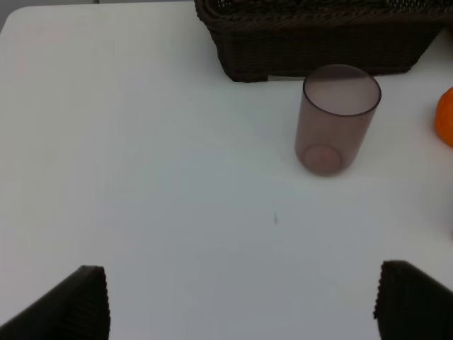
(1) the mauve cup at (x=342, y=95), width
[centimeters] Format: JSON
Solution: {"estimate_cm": 7}
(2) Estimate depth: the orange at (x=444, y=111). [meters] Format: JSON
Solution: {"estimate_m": 0.47}
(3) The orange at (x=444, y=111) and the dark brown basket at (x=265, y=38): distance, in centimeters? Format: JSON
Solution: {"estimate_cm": 21}
